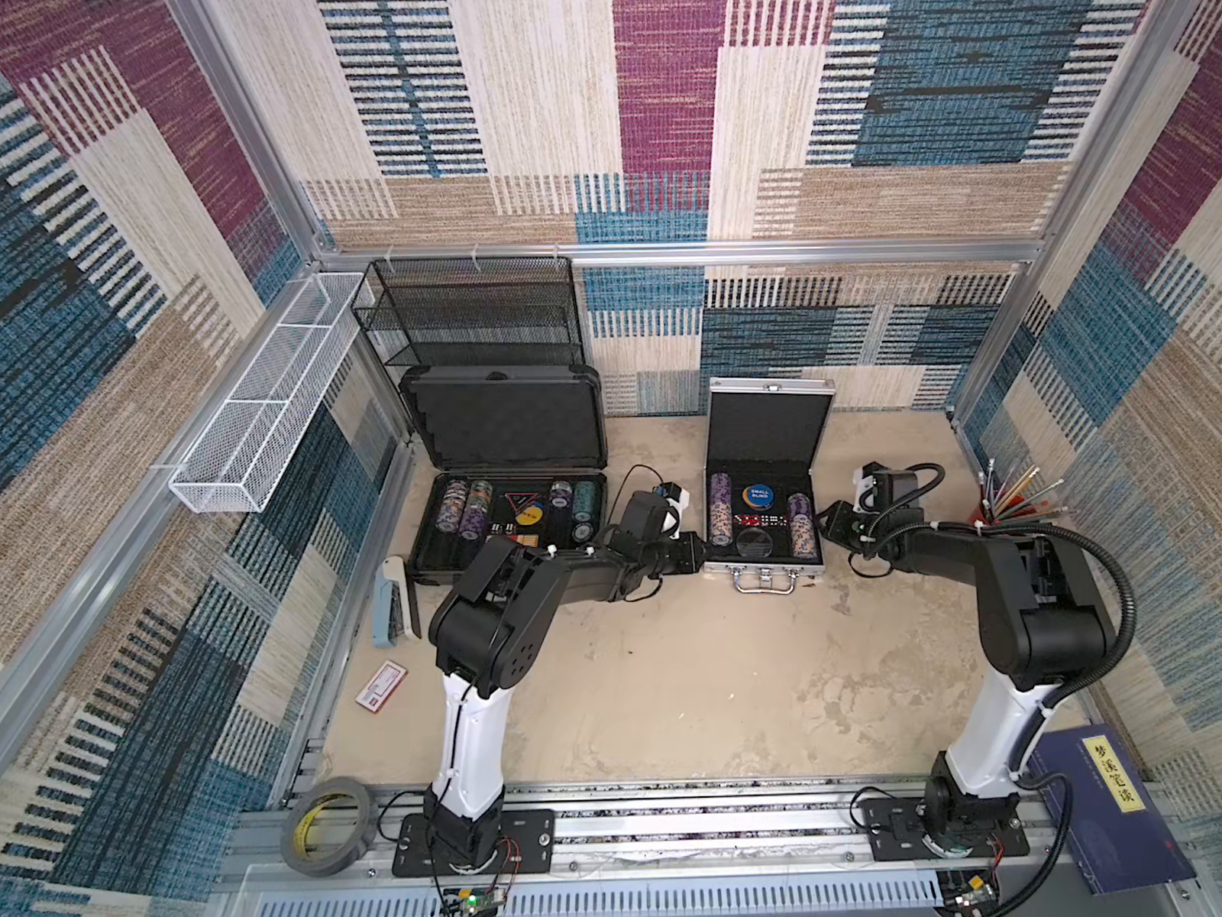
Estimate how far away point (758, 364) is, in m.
1.18
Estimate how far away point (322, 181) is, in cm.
86.9
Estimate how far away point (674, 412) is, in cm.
126.2
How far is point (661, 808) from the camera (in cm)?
78.8
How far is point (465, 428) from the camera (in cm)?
99.9
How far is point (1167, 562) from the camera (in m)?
0.76
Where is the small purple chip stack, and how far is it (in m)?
(560, 495), 1.058 m
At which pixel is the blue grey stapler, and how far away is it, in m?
(392, 601), 0.939 m
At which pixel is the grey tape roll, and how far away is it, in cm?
(357, 790), 77.1 cm
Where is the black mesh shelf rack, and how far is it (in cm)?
(439, 311), 105.5 cm
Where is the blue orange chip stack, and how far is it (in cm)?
(447, 520), 102.2 cm
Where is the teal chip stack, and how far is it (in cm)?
(586, 492), 105.9 cm
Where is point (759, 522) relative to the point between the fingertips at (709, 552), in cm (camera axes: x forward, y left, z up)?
4.8, -9.5, 4.9
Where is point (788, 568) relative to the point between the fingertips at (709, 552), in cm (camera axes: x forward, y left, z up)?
-2.2, -13.1, -2.4
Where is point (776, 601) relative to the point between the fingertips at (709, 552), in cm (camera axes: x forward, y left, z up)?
-2.6, -11.0, -7.8
